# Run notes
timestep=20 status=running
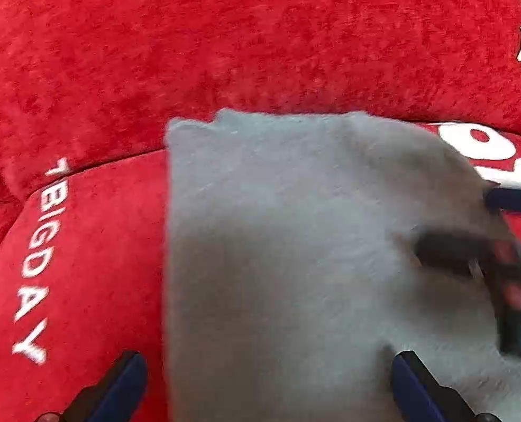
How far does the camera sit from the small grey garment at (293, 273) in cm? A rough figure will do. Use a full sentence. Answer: The small grey garment at (293, 273) has a depth from the camera of 18 cm.
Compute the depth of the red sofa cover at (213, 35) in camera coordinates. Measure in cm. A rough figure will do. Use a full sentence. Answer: The distance between the camera and the red sofa cover at (213, 35) comes out to 23 cm.
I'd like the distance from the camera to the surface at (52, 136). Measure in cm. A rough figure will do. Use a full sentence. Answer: The surface at (52, 136) lies at roughly 26 cm from the camera.
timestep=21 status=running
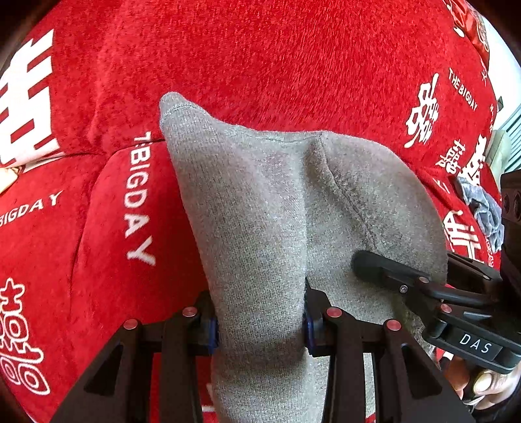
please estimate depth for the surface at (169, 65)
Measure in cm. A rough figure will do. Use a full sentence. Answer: The surface at (169, 65) lies at roughly 17 cm from the camera.
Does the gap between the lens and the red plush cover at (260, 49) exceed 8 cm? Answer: Yep.
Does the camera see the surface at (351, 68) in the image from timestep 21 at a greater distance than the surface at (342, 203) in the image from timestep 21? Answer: Yep.
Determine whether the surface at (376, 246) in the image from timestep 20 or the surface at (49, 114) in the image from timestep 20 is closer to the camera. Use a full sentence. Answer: Of the surface at (376, 246) in the image from timestep 20 and the surface at (49, 114) in the image from timestep 20, the camera is closer to the surface at (376, 246) in the image from timestep 20.
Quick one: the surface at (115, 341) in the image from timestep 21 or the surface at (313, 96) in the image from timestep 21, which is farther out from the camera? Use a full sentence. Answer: Comparing the surface at (313, 96) in the image from timestep 21 with the surface at (115, 341) in the image from timestep 21, the object at greater depth is the surface at (313, 96) in the image from timestep 21.
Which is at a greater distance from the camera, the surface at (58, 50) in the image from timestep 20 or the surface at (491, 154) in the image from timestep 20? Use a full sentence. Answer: Between the surface at (58, 50) in the image from timestep 20 and the surface at (491, 154) in the image from timestep 20, the object deeper in the scene is the surface at (491, 154) in the image from timestep 20.
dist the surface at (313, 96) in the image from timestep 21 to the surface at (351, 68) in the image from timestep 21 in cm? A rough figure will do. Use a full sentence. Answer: The distance of the surface at (313, 96) in the image from timestep 21 from the surface at (351, 68) in the image from timestep 21 is about 8 cm.
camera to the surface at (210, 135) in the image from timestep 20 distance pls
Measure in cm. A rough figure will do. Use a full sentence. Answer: The distance from the camera to the surface at (210, 135) in the image from timestep 20 is 26 cm.
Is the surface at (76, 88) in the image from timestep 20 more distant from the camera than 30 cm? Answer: Nope.
